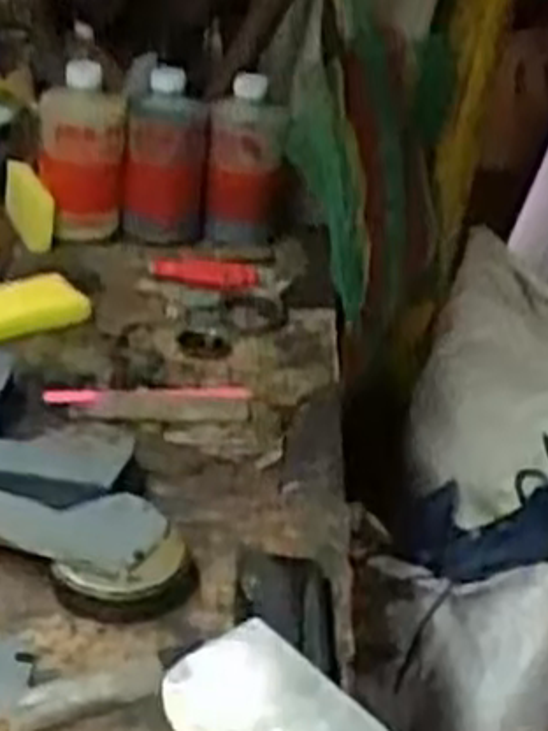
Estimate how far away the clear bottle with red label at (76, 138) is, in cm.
111.8
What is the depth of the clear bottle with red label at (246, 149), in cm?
114.9
